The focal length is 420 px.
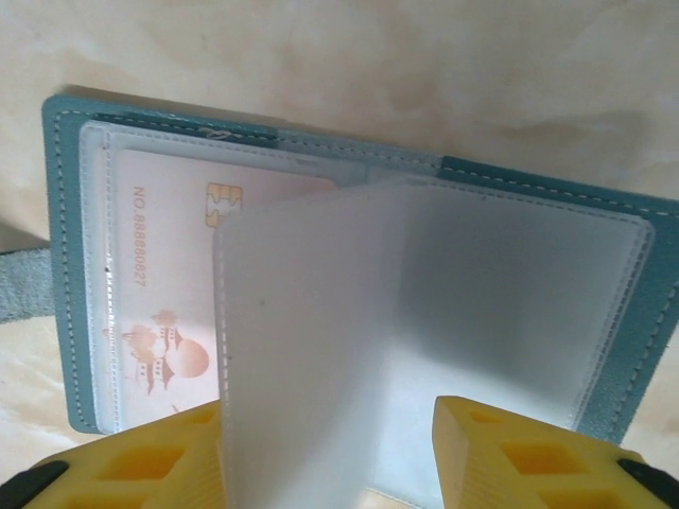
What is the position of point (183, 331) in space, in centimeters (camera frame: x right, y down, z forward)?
(-4.4, 2.0, 11.6)

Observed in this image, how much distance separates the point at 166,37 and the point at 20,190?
0.058 metres

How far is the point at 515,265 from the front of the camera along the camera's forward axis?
9.7 cm

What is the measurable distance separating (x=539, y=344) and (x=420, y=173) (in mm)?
51

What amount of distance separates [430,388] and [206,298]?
6.5cm

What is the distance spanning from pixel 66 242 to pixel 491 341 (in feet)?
0.378

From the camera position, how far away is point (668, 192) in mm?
111

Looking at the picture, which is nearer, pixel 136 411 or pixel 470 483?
pixel 470 483

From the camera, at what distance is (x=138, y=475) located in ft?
0.230

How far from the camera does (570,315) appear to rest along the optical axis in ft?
0.321

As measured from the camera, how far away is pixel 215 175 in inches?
3.99

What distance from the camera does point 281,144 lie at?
0.103 meters

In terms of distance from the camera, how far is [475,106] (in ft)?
0.343

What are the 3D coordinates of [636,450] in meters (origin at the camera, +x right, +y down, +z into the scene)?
(0.101, 0.065, 0.141)

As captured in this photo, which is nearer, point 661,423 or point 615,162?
point 615,162

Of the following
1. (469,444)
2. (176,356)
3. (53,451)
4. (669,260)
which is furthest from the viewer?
(53,451)

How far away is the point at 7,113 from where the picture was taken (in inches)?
4.17
